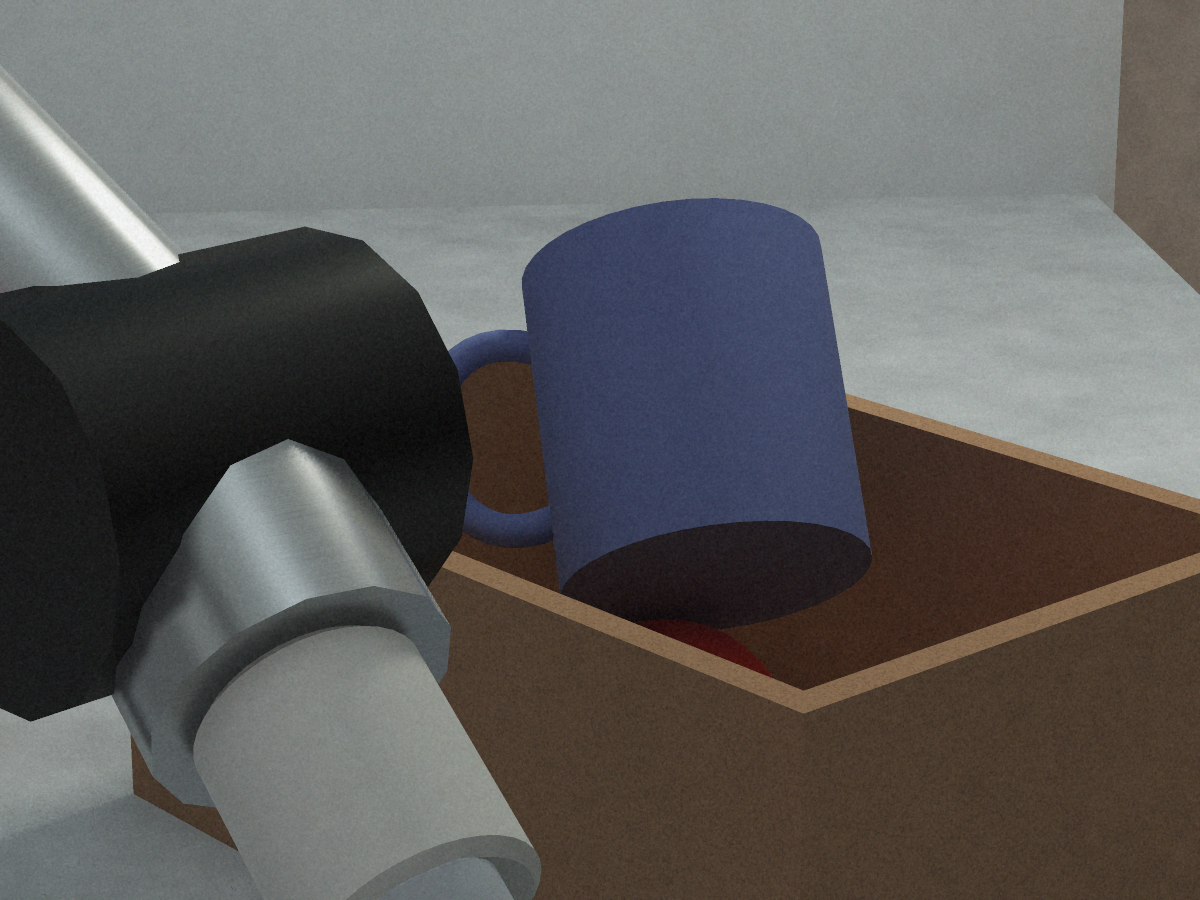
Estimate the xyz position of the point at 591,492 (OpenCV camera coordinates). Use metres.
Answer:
(-0.002, 0.012, 0.899)

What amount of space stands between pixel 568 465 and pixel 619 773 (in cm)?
11.9

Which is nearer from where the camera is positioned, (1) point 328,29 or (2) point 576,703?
(2) point 576,703

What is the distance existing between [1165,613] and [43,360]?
1.125 ft

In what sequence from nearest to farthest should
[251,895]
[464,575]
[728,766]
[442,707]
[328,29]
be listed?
[442,707] < [728,766] < [464,575] < [251,895] < [328,29]

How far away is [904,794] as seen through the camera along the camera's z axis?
0.80m

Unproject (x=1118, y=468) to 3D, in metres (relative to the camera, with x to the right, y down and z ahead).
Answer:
(0.218, 0.008, 1.334)

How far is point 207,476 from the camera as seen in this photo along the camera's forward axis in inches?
25.65

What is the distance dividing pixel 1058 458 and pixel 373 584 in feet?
1.19

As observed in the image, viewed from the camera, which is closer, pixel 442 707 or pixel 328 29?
pixel 442 707

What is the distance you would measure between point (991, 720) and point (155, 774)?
0.813ft

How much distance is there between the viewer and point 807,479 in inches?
35.16

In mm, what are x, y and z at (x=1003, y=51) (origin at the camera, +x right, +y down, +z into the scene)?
(227, -225, 1792)

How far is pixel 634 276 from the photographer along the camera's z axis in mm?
910

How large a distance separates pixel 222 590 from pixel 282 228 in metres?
1.12

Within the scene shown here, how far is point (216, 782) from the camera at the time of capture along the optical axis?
64.1 centimetres

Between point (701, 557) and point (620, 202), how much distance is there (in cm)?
91.3

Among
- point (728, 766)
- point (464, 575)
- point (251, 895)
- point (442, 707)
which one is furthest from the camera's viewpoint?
point (251, 895)

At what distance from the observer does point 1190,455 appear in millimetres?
1351

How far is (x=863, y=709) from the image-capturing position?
2.551 feet

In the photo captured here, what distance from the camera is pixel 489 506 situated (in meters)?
1.07

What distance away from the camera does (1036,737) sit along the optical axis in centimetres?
82.6

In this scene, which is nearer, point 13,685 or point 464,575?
point 13,685
